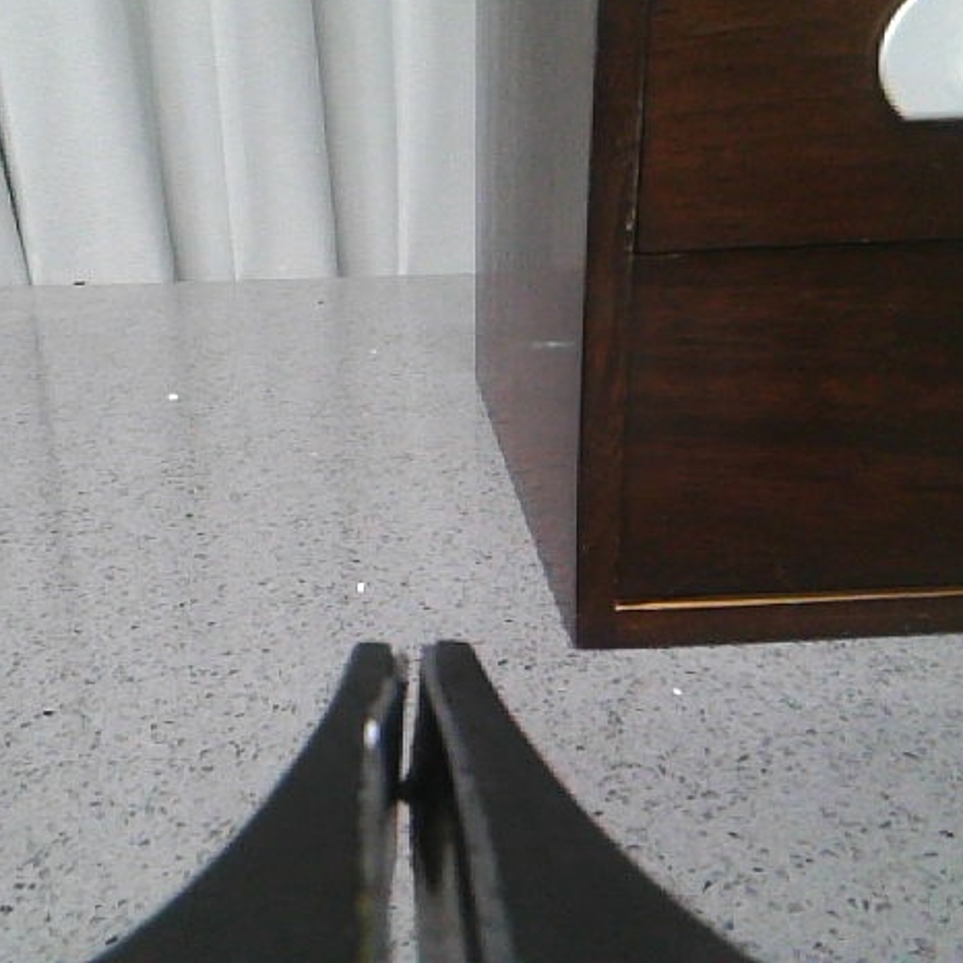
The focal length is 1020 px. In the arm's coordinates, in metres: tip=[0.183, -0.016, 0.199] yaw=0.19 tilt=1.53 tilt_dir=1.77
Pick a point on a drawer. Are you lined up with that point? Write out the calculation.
Drawer: at (844, 106)
Where the gripper would land, going straight down: below the image
Error right in the image ≈ 0.109 m
Error up in the image ≈ 0.163 m
Image right, in the arm's axes = (cos(yaw), sin(yaw)) = (cos(0.19), sin(0.19)) = (0.982, 0.189)
Image up, in the arm's axes = (-sin(yaw), cos(yaw)) = (-0.189, 0.982)
Move = error right · image right + error up · image up = 0.109 · (0.982, 0.189) + 0.163 · (-0.189, 0.982) = (0.076, 0.181) m
Target = tip + move = (0.183, -0.016) + (0.076, 0.181) = (0.259, 0.165) m
Distance to move = √(0.076² + 0.181²) = 0.196 m
Lined up (within 0.02 m)? 0.196 ≥ 0.02, so no
